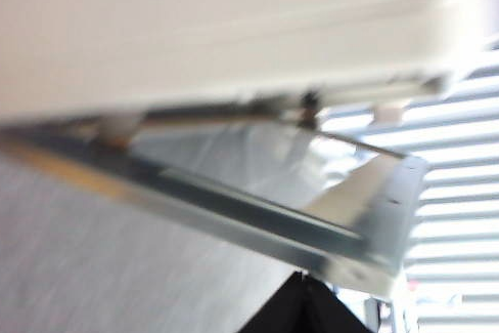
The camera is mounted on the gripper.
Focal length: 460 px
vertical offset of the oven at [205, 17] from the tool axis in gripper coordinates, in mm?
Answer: up: 71 millimeters
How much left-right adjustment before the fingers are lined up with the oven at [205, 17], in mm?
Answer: left: 24 millimeters
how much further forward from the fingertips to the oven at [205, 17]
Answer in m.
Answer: ~0.012 meters
